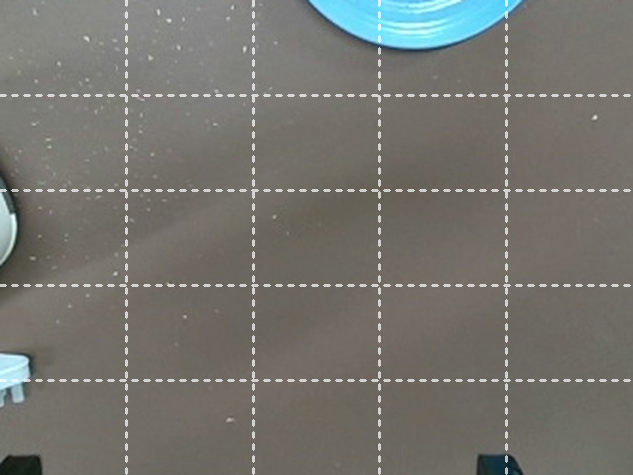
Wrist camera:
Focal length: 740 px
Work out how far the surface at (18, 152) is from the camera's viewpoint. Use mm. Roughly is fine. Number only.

533

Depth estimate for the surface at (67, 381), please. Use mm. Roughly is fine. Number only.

598

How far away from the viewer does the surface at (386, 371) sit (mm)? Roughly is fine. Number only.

620

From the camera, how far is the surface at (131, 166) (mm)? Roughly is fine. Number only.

543

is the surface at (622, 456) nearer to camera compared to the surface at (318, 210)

No.

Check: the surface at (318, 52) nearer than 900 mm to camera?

Yes.

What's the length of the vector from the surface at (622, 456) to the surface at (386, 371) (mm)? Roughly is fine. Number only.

236

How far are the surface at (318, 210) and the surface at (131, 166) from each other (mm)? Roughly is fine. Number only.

144

